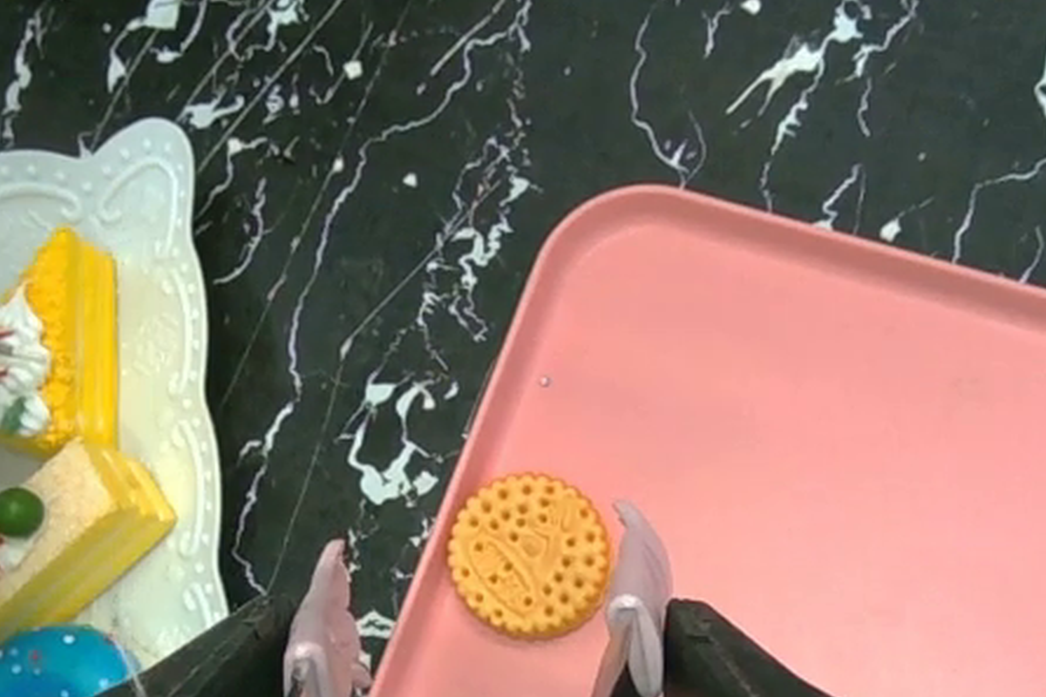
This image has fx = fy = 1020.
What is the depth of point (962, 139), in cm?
31.3
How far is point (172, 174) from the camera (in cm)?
33.1
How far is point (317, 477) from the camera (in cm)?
32.7
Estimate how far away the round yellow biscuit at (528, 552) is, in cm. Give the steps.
Physical size ~ 4.8 cm
Opposite edges: (528, 475), (528, 637)
Apparent size = 637 - 475 = 162 px
Distance = focal length * physical size / apparent size = 1020 * 4.8 / 162 = 30.2 cm
